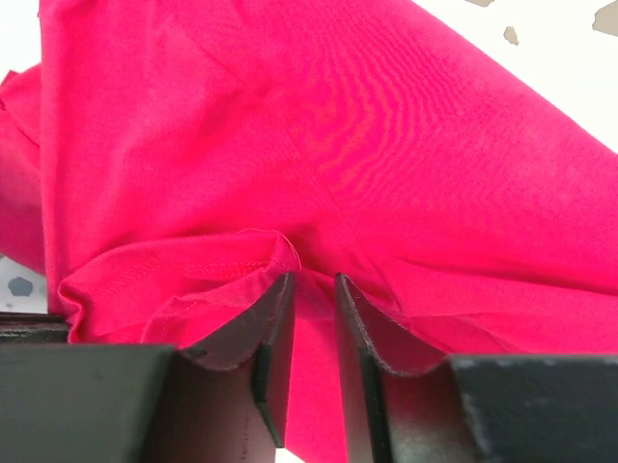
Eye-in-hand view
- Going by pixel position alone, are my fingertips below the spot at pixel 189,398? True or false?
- False.
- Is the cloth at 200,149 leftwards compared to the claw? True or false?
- True.
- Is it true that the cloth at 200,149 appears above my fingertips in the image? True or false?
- True.
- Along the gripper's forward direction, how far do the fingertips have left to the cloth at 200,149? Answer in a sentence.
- To be level with the cloth at 200,149, the gripper must still advance 5.4 centimetres.
